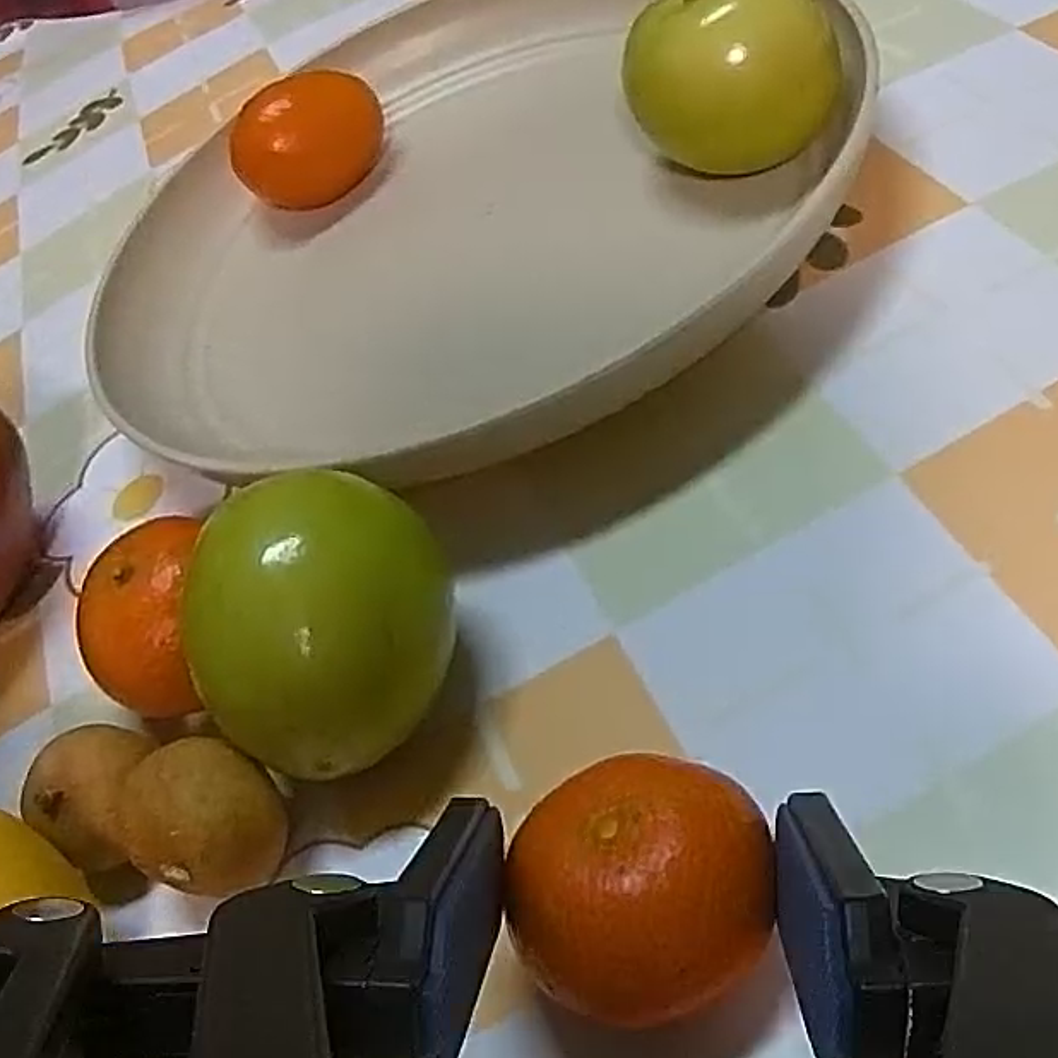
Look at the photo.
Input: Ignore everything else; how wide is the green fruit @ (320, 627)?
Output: From the image, the width of the green fruit @ (320, 627) is estimated at 44 mm.
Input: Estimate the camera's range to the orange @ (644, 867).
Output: The distance between the camera and the orange @ (644, 867) comes out to 135 mm.
